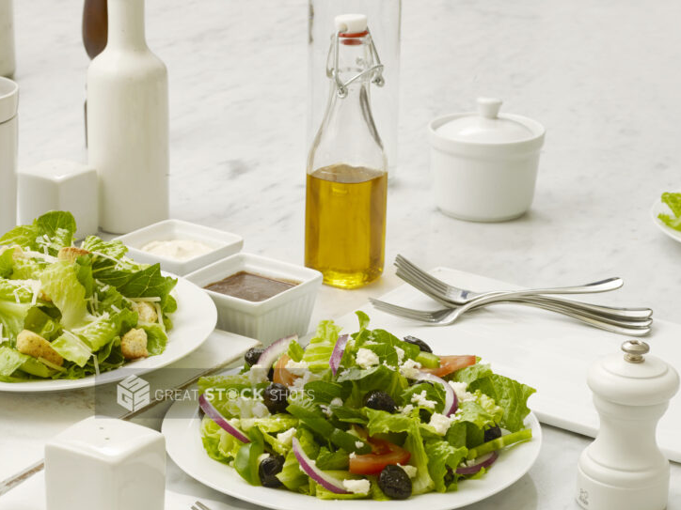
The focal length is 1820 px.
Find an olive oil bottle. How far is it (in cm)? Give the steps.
Pixel: (348, 167)
Edge pixels: (342, 286), (353, 14)
Span in pixels = sqrt((353 - 342)^2 + (286 - 14)^2) = 272 px
Real span ≈ 20.2 cm
Distance = focal length * real span / span in pixels = 1820 * 20.2 / 272 = 135.2 cm
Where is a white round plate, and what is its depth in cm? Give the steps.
Pixel: (312, 507)
Edge pixels: (171, 456), (514, 482)
Span in pixels = sqrt((514 - 171)^2 + (482 - 456)^2) = 344 px
Real span ≈ 19.9 cm
Distance = focal length * real span / span in pixels = 1820 * 19.9 / 344 = 105.3 cm
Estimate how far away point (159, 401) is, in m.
1.169
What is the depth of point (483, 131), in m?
1.471
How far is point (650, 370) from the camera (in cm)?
101.7
